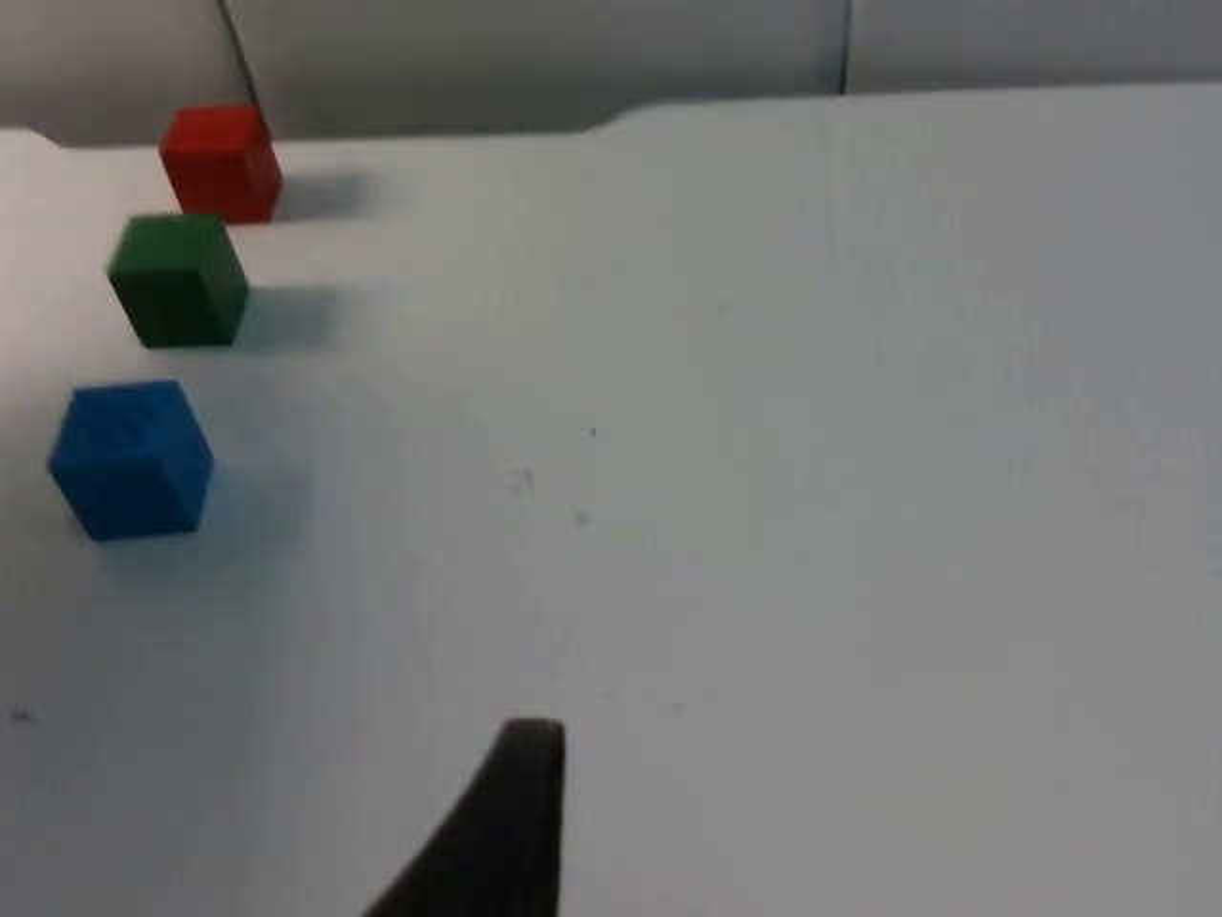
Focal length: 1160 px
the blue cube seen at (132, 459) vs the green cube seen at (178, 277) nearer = blue cube
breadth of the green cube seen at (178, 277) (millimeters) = 71
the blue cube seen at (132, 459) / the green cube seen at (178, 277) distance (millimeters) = 134
